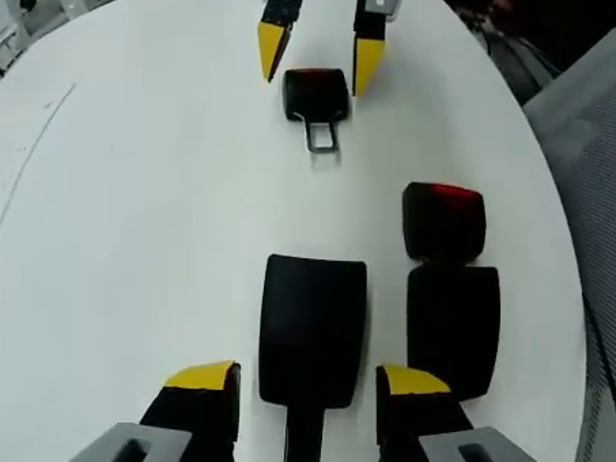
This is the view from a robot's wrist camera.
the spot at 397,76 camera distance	0.245 meters
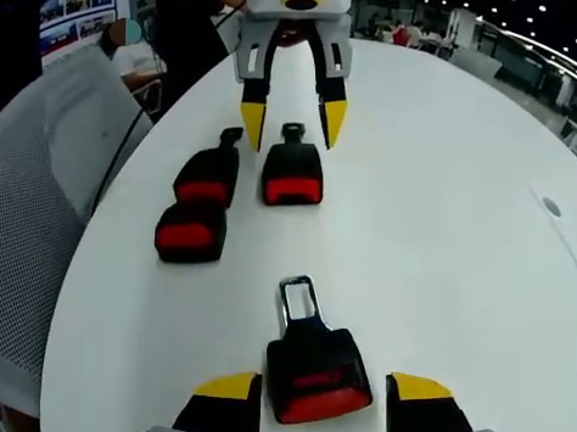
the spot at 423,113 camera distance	0.397 meters
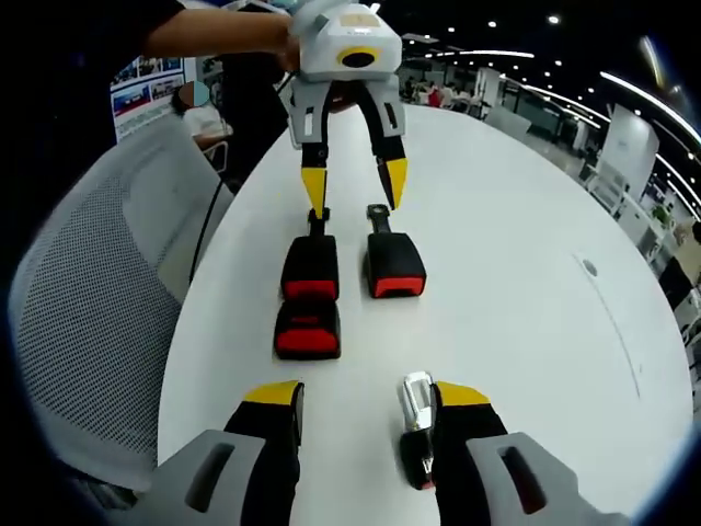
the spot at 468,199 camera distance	0.369 meters
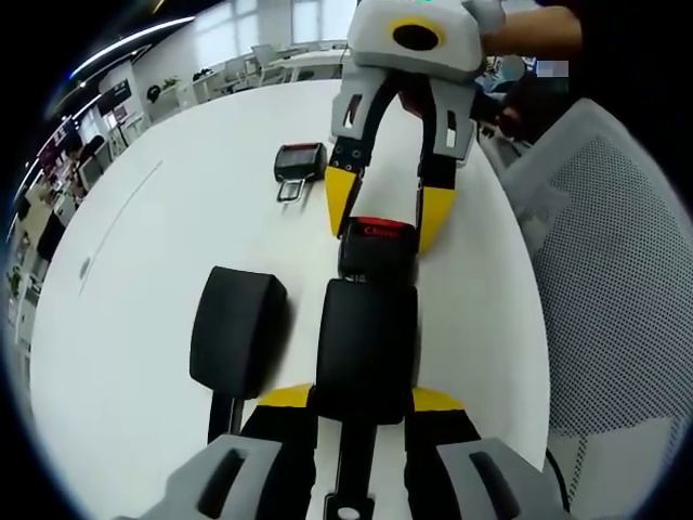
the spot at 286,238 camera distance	0.178 meters
